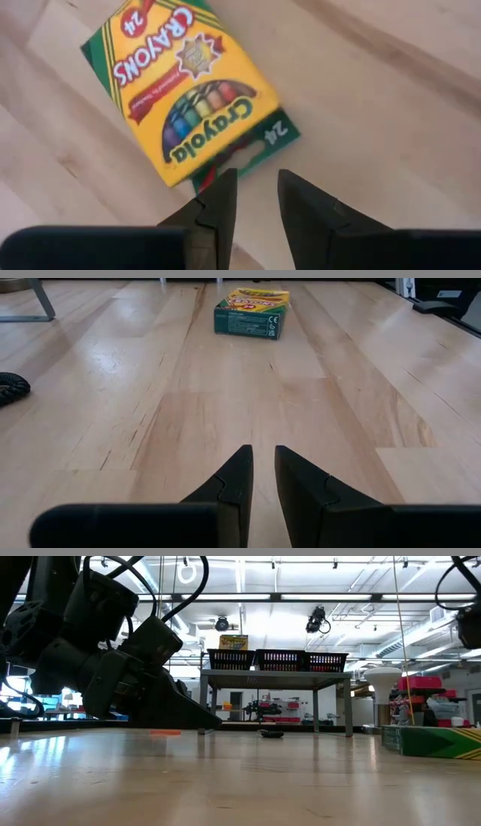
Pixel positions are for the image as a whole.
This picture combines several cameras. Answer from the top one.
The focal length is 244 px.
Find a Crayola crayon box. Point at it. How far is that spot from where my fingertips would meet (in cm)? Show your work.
Where the fingertips would meet: at (262, 177), depth ≈ 10.9 cm
Crayola crayon box: at (194, 91), depth ≈ 12.1 cm
Ahead = object depth - fingertip depth = 12.1 - 10.9 = 1.2 cm
Right of the fingertips ≈ -3.3 cm
Down from the fingertips ≈ -4.1 cm
Total distance = sqrt(ahead^2 + right^2 + down^2) = sqrt(1.2^2 + (-3.3)^2 + (-4.1)^2) = 5.4 cm
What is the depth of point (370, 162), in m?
0.128
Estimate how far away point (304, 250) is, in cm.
7.5
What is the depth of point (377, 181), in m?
0.127
